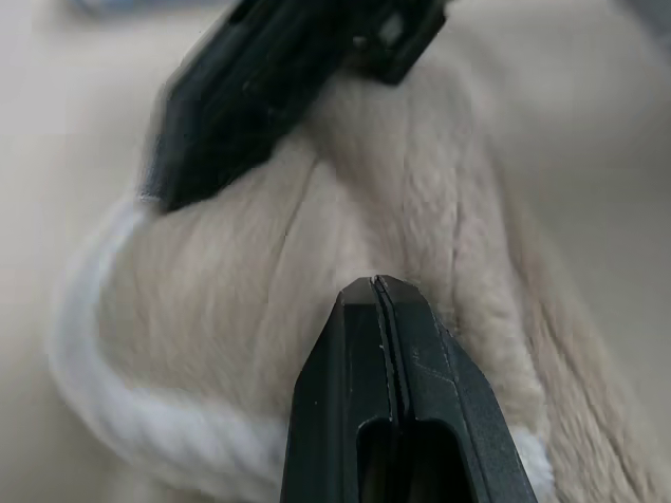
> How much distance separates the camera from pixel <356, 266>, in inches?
roughly 3.9in
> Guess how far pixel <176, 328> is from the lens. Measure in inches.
roughly 3.6in
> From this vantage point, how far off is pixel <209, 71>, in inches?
roughly 4.3in
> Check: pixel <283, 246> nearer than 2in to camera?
nope
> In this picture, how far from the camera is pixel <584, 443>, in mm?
roughly 81mm
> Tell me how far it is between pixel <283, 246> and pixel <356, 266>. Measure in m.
roughly 0.019m
